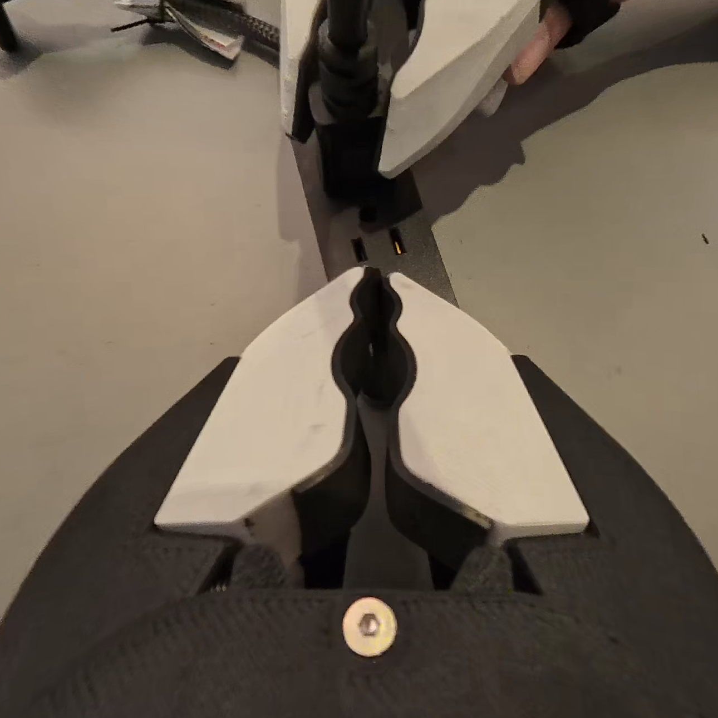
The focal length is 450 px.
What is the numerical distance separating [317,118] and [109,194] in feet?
0.347

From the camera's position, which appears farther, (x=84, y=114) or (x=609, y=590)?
(x=84, y=114)

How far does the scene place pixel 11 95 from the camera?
0.188 metres

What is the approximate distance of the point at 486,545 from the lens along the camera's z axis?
6.6 cm

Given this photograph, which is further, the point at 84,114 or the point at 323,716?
the point at 84,114

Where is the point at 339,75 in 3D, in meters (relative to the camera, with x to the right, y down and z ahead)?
(-0.005, -0.072, 0.105)

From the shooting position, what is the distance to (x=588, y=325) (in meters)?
0.165

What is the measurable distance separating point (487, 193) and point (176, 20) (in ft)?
0.520

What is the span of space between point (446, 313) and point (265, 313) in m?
0.081

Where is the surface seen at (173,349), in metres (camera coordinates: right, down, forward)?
(-0.065, -0.006, 0.164)

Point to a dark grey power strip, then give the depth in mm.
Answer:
[418,260], 146 mm

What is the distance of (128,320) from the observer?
0.166 m

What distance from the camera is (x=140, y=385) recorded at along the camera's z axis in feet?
0.528

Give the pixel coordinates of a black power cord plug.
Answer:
(349,162)

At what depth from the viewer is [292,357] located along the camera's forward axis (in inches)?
3.83

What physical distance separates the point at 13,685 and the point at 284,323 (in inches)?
2.84

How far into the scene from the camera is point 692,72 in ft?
0.624

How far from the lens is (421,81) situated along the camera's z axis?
0.343 feet
